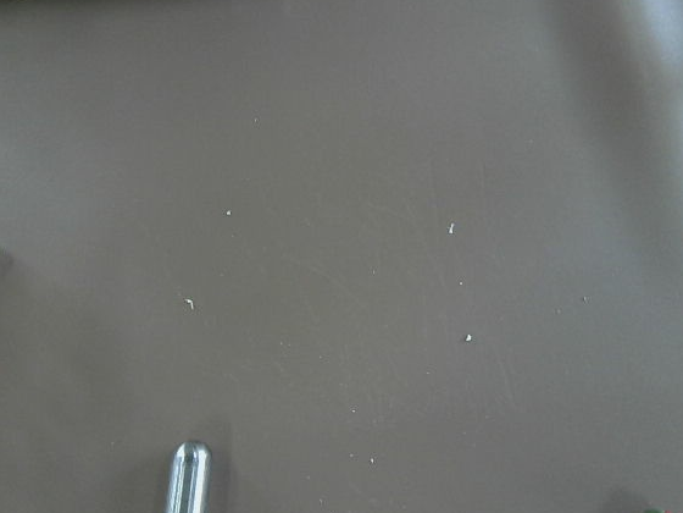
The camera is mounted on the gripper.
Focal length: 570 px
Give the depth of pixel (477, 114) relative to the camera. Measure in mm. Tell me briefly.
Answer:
Its depth is about 392mm.
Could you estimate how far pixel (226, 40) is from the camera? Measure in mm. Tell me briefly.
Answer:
Maybe 396mm.
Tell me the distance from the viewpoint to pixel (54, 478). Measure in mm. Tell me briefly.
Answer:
Depth: 335mm.
